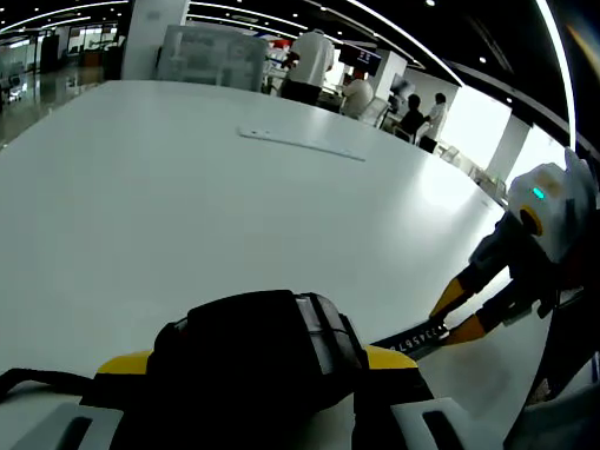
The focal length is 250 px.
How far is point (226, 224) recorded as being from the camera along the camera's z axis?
9.33 inches

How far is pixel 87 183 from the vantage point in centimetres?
21.1

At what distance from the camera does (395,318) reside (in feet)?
0.683

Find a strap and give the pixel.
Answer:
(0, 384)

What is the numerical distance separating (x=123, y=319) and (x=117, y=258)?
2.28 inches

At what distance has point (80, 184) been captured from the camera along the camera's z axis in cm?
20.4

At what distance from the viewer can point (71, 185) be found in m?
0.196

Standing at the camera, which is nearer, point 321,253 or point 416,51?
point 321,253

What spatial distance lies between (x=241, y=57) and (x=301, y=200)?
1166 millimetres

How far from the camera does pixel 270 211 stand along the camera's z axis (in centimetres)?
27.6

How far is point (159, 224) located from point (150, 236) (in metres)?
0.018

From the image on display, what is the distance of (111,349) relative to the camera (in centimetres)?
10.7

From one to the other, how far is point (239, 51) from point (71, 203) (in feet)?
4.064

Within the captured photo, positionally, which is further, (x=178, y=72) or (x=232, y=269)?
(x=178, y=72)

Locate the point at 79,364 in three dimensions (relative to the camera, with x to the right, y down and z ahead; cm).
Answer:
(-12.9, 8.5, 8.7)

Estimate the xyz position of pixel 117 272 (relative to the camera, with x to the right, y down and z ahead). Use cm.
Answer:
(-13.8, 3.7, 15.0)

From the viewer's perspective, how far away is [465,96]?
478.9 centimetres

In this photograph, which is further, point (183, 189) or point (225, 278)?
point (183, 189)
